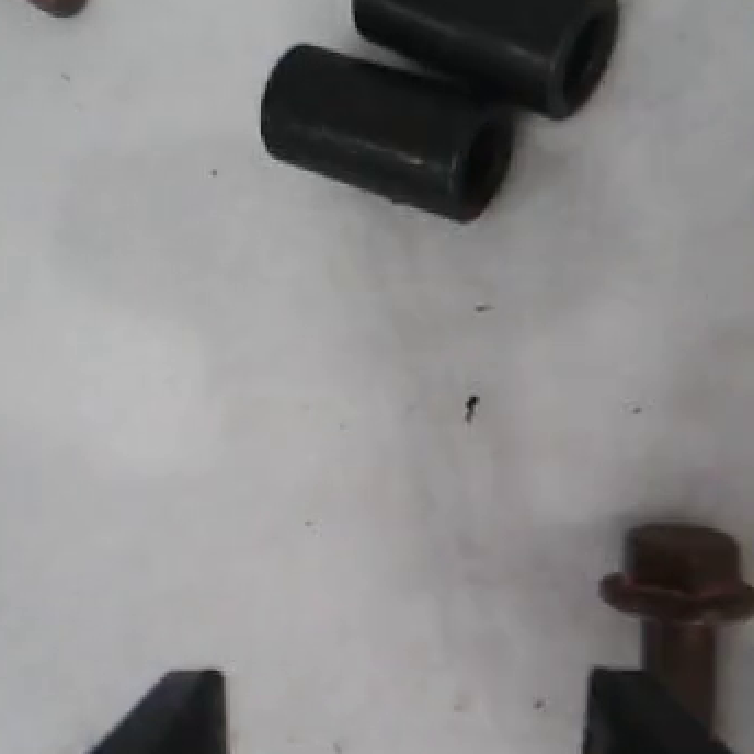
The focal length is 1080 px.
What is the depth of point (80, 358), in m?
0.204
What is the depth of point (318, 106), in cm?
16.2
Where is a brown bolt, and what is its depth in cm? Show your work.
Pixel: (682, 579)
Endpoints: (601, 584), (715, 630)
Size in the image = sqrt((715 - 601)^2 + (630 - 584)^2) = 123 px
Real size: about 1.7 cm
Distance from the camera = focal length * real size / size in the image = 1080 * 1.7 / 123 = 14.9 cm
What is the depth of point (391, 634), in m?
0.179
